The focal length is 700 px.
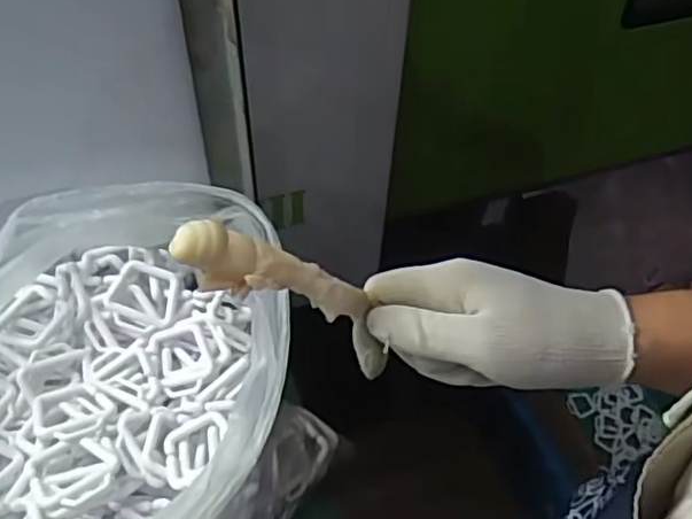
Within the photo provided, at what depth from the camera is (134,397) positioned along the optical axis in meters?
0.511

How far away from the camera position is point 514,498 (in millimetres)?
1327

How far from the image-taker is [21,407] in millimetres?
499

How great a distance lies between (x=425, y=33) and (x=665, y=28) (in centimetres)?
27.7

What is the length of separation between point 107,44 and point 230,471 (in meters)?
0.400

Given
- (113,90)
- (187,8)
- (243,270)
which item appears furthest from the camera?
(113,90)

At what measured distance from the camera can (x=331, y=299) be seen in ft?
1.142

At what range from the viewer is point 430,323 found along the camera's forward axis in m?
0.352

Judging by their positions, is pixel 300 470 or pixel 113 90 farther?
pixel 113 90

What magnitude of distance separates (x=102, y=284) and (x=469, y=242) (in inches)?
30.84

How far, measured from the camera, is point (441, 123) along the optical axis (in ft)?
2.212

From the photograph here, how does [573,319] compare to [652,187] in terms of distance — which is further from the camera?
[652,187]

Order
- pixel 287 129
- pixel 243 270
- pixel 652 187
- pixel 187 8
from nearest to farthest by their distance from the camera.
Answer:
pixel 243 270, pixel 187 8, pixel 287 129, pixel 652 187

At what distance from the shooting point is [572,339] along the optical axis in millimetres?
337

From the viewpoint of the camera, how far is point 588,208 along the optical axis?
4.646 ft

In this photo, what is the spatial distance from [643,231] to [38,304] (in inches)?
50.19

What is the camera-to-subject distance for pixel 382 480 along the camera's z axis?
1.325 m

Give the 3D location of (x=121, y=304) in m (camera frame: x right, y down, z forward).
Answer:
(-0.173, 0.035, 0.535)

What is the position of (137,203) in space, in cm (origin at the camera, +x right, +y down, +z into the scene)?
(-15.1, -4.0, 50.4)

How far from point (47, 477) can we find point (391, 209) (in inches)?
17.14

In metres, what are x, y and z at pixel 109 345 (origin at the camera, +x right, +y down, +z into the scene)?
(-0.182, 0.066, 0.536)

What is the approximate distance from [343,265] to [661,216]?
1044 mm

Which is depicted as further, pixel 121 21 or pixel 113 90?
pixel 113 90
